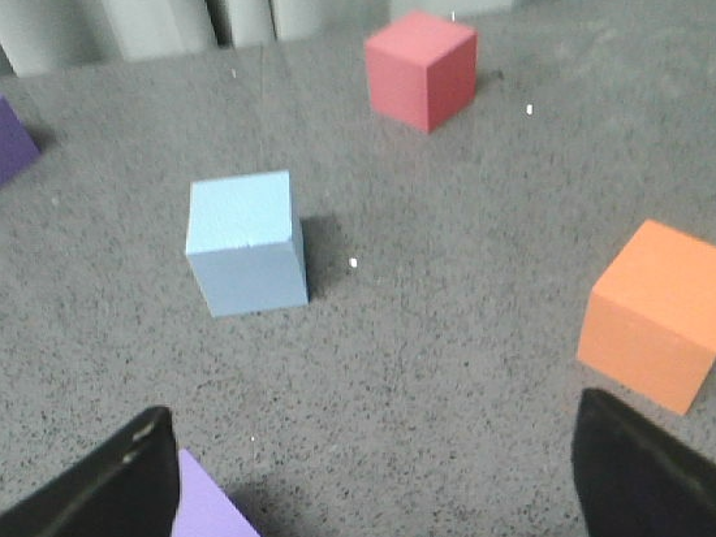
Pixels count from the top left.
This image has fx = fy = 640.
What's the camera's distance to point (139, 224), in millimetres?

465 millimetres.

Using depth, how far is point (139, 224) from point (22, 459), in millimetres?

178 millimetres.

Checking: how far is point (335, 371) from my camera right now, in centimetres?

36.5 centimetres.

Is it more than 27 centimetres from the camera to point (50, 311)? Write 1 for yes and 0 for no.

1

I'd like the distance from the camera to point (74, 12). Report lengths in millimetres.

621 millimetres.

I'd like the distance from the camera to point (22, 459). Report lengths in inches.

13.8 inches.

